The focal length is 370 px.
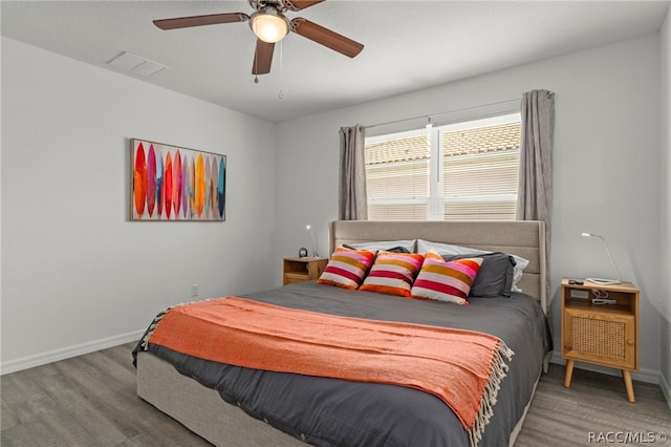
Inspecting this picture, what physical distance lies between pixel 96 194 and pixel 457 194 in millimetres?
3477

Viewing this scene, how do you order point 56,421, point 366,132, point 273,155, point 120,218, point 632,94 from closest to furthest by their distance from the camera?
point 56,421
point 632,94
point 120,218
point 366,132
point 273,155

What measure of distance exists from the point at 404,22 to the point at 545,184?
178 centimetres

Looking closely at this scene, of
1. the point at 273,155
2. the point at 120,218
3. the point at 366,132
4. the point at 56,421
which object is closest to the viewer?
the point at 56,421

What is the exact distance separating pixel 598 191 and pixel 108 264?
14.4ft

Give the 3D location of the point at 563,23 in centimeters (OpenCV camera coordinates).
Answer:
(163, -143, 262)

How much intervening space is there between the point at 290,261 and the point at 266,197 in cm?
113

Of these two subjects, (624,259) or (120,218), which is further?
(120,218)

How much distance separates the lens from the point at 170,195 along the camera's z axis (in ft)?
13.0

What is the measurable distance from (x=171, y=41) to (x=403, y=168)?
2.52m

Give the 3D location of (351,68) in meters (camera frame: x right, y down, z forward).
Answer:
(0.15, -1.44, 3.40)

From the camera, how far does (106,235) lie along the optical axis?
3.48 m

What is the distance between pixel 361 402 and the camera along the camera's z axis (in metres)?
1.33

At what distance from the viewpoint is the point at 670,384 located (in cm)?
238

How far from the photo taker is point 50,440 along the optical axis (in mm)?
2006

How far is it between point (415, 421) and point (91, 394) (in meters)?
2.40

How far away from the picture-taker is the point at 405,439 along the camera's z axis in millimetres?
1184

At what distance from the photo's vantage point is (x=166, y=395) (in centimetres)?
220

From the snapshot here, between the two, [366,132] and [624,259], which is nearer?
[624,259]

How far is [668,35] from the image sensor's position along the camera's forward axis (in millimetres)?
2457

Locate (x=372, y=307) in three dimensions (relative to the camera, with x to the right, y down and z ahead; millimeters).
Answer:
(254, 575, 2494)

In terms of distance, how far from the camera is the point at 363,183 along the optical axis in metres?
4.30
